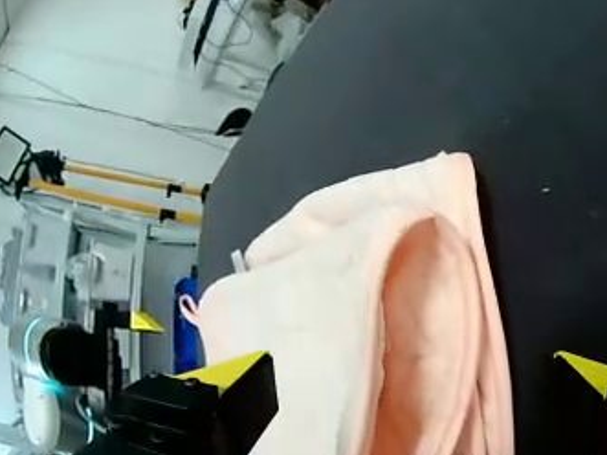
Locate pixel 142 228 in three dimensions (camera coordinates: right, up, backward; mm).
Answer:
(-1014, -4, -2252)

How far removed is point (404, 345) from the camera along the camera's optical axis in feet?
0.46

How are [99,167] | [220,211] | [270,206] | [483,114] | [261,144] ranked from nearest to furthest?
[483,114], [270,206], [261,144], [220,211], [99,167]

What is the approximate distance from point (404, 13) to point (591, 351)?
0.729 feet

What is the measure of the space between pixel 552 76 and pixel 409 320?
10.9 cm

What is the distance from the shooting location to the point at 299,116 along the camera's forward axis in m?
0.36

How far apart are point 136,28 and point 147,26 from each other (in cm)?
9.2

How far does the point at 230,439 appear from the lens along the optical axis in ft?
0.26

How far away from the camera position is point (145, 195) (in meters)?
2.40

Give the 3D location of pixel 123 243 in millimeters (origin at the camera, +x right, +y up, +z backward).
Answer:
(-1166, -93, -2282)

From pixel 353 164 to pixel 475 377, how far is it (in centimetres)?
16.1

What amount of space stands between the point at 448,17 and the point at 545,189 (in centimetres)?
12.0

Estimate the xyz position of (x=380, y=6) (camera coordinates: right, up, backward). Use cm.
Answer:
(4.7, 16.4, -25.0)

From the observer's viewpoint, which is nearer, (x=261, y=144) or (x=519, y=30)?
(x=519, y=30)

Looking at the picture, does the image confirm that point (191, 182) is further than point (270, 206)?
Yes

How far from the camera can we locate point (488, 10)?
14.6 centimetres

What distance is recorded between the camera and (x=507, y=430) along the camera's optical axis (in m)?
0.10

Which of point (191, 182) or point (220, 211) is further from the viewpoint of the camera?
point (191, 182)

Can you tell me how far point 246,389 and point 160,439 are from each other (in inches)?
1.27

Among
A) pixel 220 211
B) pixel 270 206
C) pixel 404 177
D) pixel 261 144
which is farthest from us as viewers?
pixel 220 211

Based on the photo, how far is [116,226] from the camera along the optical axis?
7.382ft

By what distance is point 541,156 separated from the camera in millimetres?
114

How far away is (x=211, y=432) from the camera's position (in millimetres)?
74
